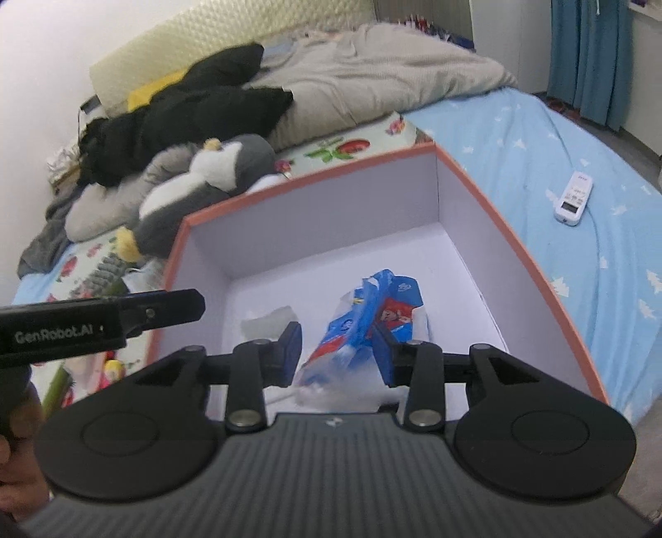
* **pixel (397, 110) vs the orange-rimmed cardboard box at (512, 239) depth delta:** 16.5 inches
* **depth to pixel (313, 185):** 13.1 inches
* **measured depth of pixel (437, 365):** 3.4 inches
* **pixel (253, 35) distance to camera:** 55.2 inches
* **range to pixel (171, 29):** 48.8 inches
* **front-most of pixel (481, 226), pixel (386, 117):** pixel (481, 226)
